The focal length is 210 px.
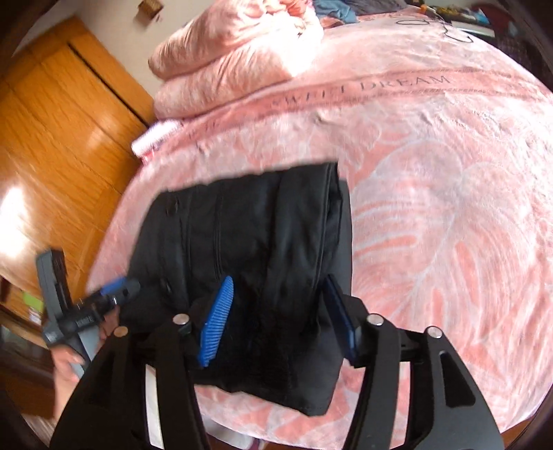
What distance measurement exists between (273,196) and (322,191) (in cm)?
3.8

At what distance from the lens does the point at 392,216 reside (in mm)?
199

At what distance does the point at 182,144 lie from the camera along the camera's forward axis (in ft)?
1.961

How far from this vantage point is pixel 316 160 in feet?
0.943

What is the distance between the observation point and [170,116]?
694 mm

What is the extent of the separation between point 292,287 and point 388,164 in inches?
7.83

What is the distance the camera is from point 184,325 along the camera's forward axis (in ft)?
0.238

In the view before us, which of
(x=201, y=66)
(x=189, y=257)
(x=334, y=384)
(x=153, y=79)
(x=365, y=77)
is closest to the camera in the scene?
(x=334, y=384)

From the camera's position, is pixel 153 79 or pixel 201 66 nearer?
pixel 201 66

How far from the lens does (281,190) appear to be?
158 millimetres

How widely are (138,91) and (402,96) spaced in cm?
252.3

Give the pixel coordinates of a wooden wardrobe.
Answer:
[52, 138]

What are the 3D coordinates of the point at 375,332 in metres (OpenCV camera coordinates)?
(0.037, 0.040, 0.068)

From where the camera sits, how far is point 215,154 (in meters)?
0.438

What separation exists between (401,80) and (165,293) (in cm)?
52.3

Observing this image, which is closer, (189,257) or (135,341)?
(135,341)

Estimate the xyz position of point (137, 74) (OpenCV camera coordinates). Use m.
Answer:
(-1.562, -1.701, 1.502)

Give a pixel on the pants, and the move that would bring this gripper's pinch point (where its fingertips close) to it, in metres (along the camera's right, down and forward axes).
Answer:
[249,228], offset (-0.023, -0.035, 0.032)

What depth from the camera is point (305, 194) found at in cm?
14.9
